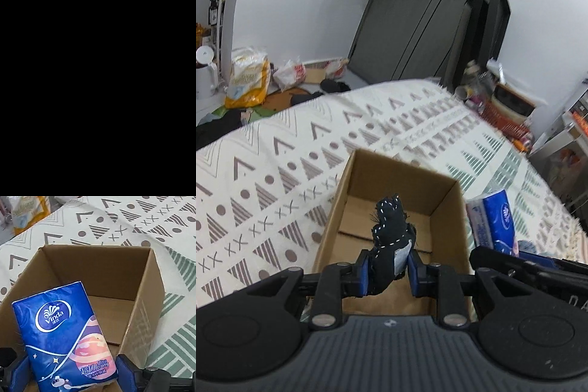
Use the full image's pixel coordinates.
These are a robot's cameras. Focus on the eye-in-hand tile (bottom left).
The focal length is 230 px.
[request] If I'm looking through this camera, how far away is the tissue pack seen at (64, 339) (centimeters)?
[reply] 13.0 cm
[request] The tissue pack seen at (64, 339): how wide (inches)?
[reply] 1.8 in
